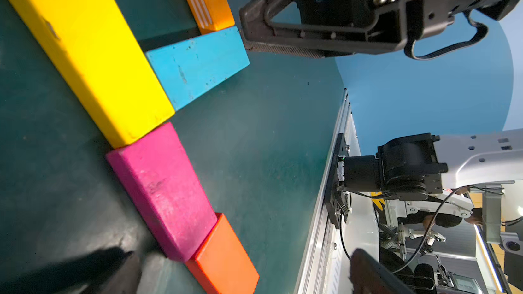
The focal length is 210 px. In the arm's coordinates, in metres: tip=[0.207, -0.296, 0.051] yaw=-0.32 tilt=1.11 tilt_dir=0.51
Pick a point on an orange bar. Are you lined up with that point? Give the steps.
Orange bar: pixel (221, 267)
Going straight down, the gripper lands at: (202, 241)
Error right in the picture: about 0.016 m
Error up in the picture: about -0.017 m
Picture right, in the arm's axes = (cos(yaw), sin(yaw)) = (cos(-0.32), sin(-0.32)) = (0.949, -0.315)
Picture up, in the arm's axes = (-sin(yaw), cos(yaw)) = (0.315, 0.949)
Move = error right * picture right + error up * picture up = 0.016 * (0.949, -0.315) + (-0.017) * (0.315, 0.949) = (0.010, -0.021) m
Target = tip + move = (0.207, -0.296) + (0.010, -0.021) = (0.217, -0.317) m
Length of the move = sqrt(0.010^2 + (-0.021)^2) = 0.023 m
Lined up (within 0.02 m)? 0.023 >= 0.02, so no
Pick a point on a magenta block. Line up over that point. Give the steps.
Magenta block: pixel (152, 165)
Going straight down, the gripper lands at: (202, 241)
Error right in the picture: about -0.032 m
Error up in the picture: about 0.034 m
Picture right, in the arm's axes = (cos(yaw), sin(yaw)) = (cos(-0.32), sin(-0.32)) = (0.949, -0.315)
Picture up, in the arm's axes = (-sin(yaw), cos(yaw)) = (0.315, 0.949)
Move = error right * picture right + error up * picture up = -0.032 * (0.949, -0.315) + 0.034 * (0.315, 0.949) = (-0.020, 0.042) m
Target = tip + move = (0.207, -0.296) + (-0.020, 0.042) = (0.187, -0.254) m
Length of the move = sqrt((-0.020)^2 + 0.042^2) = 0.047 m
Already lined up (within 0.02 m)? 0.047 >= 0.02, so no
